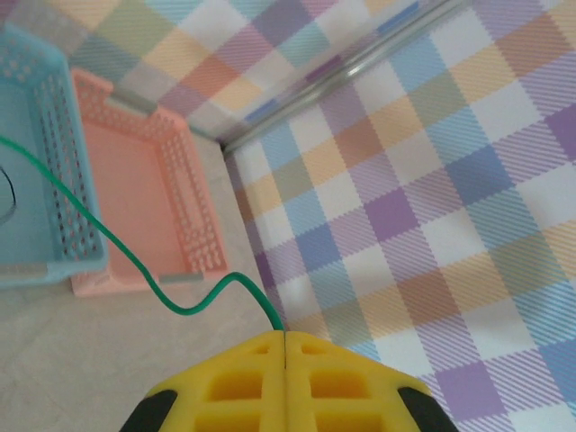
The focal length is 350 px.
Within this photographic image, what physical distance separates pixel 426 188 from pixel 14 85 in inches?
26.98

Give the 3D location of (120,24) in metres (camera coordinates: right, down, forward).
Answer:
(-0.245, -0.289, 0.526)

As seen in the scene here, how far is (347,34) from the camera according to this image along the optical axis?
0.71 metres

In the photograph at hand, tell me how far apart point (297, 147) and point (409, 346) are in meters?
0.50

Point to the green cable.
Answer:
(139, 263)

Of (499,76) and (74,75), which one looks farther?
(499,76)

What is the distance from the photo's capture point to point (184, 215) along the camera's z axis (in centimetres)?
59.6

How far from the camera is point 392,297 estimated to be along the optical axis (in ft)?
2.32

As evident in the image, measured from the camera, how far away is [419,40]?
73.6 cm

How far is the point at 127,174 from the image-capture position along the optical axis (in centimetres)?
56.0

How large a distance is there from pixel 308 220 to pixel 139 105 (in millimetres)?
429

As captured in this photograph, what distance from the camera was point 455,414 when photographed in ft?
2.07

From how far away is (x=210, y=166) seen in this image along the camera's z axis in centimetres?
78.8

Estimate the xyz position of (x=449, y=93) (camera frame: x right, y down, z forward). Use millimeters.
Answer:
(331, -246, 697)

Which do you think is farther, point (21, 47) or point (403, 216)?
point (403, 216)

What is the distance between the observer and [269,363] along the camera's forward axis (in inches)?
2.84

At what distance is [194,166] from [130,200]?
118 millimetres

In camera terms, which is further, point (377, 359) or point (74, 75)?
point (377, 359)
